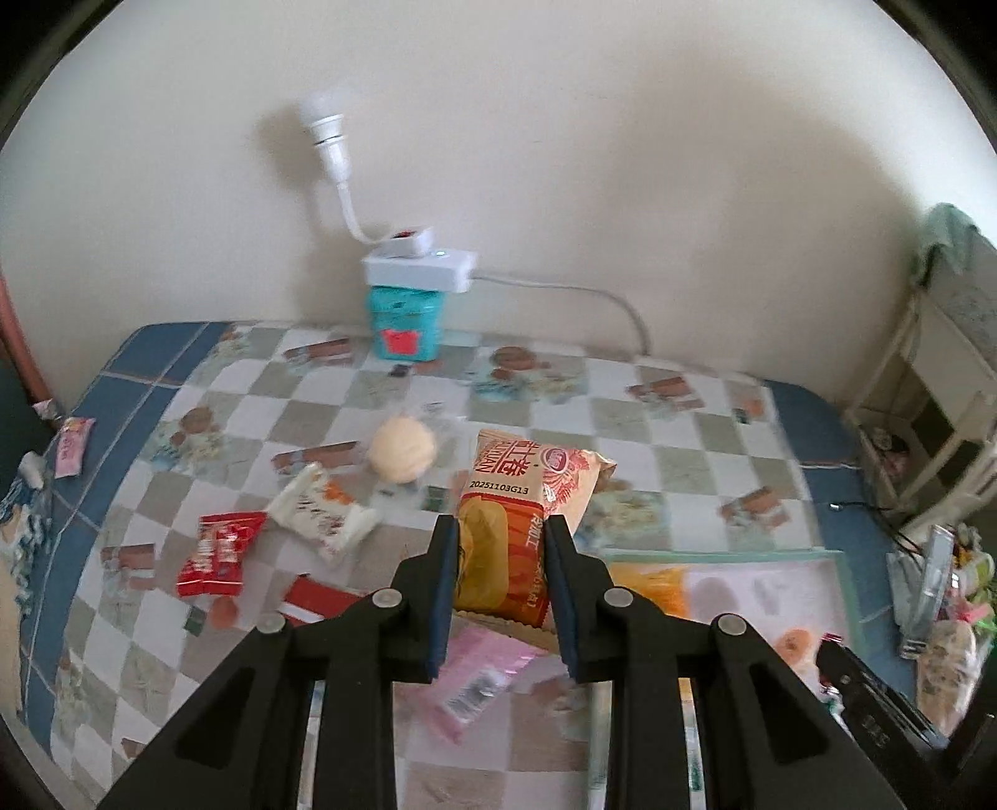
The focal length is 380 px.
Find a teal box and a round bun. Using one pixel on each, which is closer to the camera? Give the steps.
Teal box: at (403, 316), depth ≈ 38.3 cm
Round bun: at (403, 445), depth ≈ 30.8 cm
Comparison: 30.8 < 38.3
Closer to the camera: round bun
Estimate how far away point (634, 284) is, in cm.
42.0
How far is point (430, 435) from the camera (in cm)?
32.3
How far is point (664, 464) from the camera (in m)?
0.367
